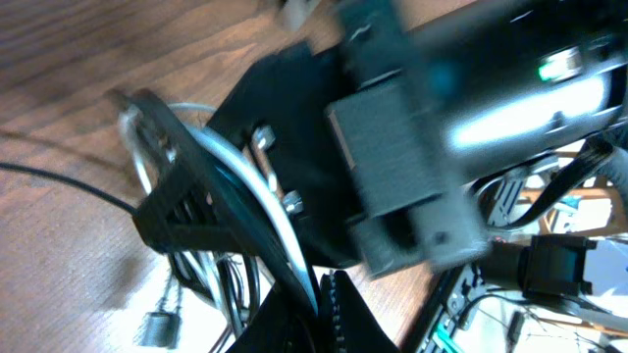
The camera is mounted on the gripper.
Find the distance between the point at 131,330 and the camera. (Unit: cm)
24 centimetres or so.
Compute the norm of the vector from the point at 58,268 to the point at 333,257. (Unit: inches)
Just about 9 inches.
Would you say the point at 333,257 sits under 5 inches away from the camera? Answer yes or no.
Yes
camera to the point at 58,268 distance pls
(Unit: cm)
I'd estimate 22 centimetres.
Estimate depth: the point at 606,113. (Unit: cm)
Depth: 9 centimetres.
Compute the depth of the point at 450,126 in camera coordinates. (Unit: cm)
Maybe 9 centimetres.
